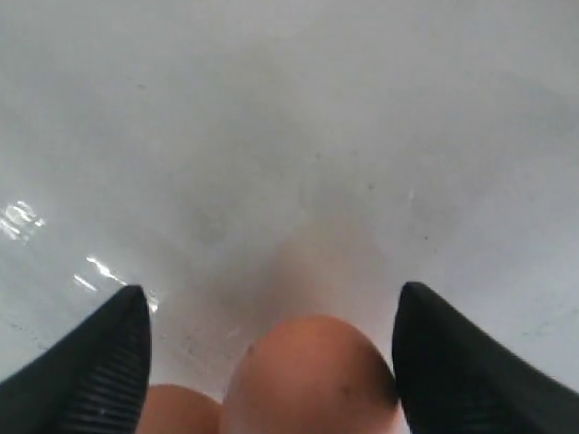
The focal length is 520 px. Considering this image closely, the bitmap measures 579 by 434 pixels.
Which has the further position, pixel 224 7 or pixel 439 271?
pixel 439 271

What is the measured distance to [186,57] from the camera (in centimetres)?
11.4

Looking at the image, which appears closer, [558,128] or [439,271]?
[558,128]

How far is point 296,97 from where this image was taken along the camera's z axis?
0.114m

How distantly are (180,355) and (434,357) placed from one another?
8.9 cm

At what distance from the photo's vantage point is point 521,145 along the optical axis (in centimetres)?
11.0

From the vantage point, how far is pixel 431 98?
108 mm

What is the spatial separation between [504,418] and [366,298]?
0.065 meters

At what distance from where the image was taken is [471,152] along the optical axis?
0.112m

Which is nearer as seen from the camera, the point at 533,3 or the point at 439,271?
the point at 533,3

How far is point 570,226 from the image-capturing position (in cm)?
11.7

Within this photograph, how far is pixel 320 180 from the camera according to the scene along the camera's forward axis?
0.123 meters

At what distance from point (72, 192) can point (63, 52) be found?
0.124 ft

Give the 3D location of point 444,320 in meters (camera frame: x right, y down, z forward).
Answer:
(0.029, 0.019, 0.101)

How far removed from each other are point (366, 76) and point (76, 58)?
0.067m

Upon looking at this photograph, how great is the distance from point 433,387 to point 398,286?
0.036 meters

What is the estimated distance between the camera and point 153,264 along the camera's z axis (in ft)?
0.478

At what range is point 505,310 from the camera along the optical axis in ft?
0.429

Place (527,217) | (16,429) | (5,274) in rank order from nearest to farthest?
(16,429) < (527,217) < (5,274)

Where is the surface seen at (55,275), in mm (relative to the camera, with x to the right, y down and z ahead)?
(-70, 17, 155)

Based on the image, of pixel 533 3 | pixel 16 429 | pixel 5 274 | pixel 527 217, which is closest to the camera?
pixel 16 429

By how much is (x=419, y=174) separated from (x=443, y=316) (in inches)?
1.25

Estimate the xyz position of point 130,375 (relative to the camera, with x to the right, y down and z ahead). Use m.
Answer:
(-0.031, 0.031, 0.105)
